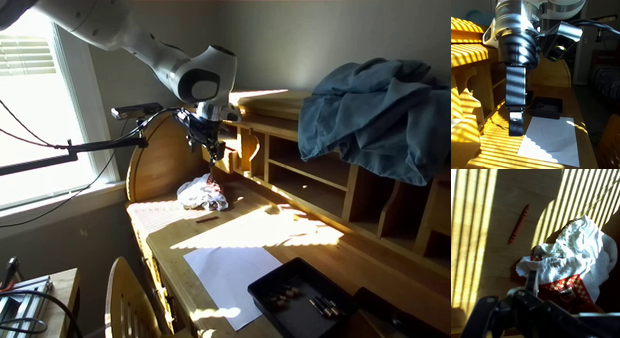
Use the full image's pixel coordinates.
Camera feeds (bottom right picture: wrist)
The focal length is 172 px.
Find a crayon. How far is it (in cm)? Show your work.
Pixel: (518, 224)
Endpoints: (509, 244), (528, 204)
Apparent span = sqrt((528 - 509)**2 + (244 - 204)**2) = 44 px
True span ~ 9.2 cm
Depth = focal length * true span / apparent span = 172 * 9.2 / 44 = 36.0 cm
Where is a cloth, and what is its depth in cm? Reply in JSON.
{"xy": [570, 262], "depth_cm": 36.2}
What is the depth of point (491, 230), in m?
0.337
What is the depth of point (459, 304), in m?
0.359
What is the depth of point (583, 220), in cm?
36.7
